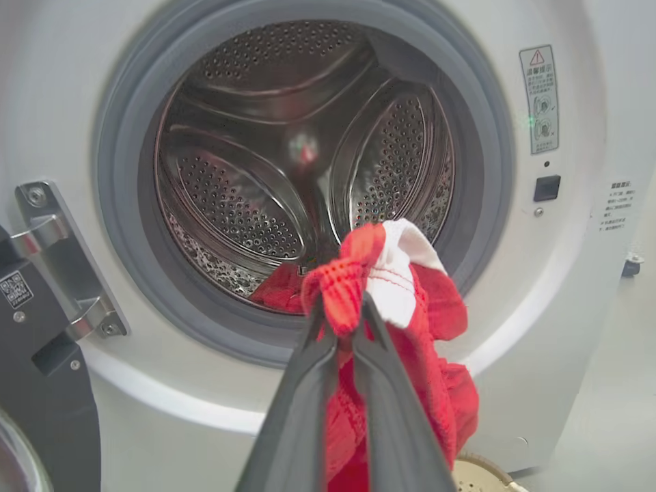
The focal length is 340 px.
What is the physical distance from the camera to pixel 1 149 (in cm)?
21.7

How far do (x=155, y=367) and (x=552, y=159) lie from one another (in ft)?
1.298

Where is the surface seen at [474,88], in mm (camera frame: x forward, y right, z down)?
(238, 105, -113)

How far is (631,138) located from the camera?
24.1 cm

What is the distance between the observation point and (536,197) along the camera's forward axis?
0.274 m

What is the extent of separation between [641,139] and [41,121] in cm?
42.5

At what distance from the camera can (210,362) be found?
0.329 metres

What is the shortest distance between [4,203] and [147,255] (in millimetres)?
97

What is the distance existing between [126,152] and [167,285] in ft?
0.375

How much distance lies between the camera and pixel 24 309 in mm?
191

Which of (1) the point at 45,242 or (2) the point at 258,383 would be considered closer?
(1) the point at 45,242

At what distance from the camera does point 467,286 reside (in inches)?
12.17

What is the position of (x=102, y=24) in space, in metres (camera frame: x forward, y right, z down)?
(0.199, -0.133, -0.131)

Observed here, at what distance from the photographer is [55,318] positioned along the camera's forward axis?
21.1cm

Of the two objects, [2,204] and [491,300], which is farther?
[491,300]

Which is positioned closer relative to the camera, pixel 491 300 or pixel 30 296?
pixel 30 296

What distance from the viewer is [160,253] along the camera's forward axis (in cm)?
28.0

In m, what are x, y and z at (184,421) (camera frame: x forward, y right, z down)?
(0.346, -0.153, 0.187)

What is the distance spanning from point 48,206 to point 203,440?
0.285m

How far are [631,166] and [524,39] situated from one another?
13.4 cm

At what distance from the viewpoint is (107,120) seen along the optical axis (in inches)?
8.82
